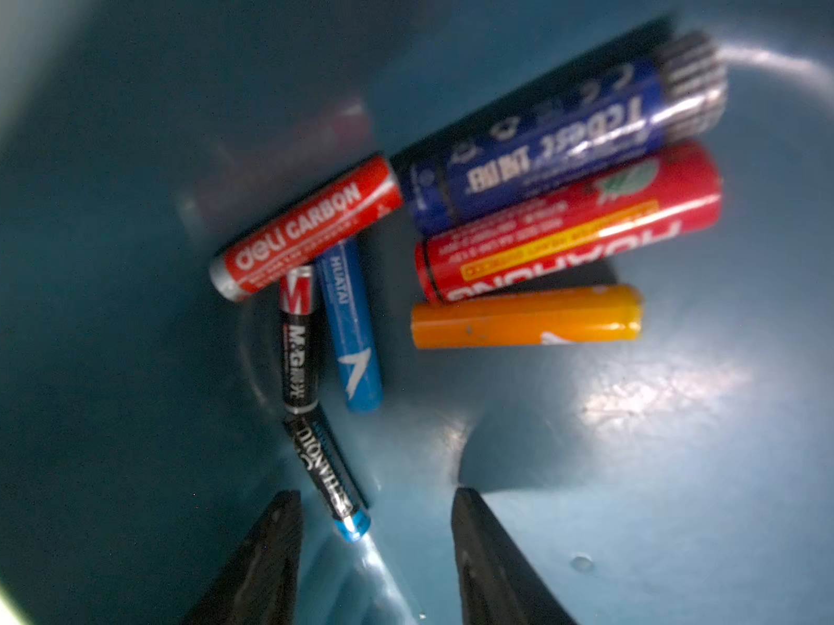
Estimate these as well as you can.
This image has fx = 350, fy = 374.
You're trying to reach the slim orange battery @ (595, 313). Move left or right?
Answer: Right.
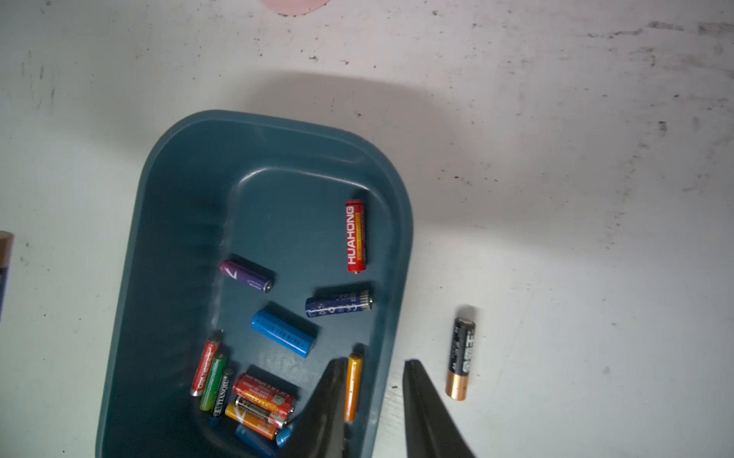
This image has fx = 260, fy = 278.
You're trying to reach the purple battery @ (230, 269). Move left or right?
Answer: Left.
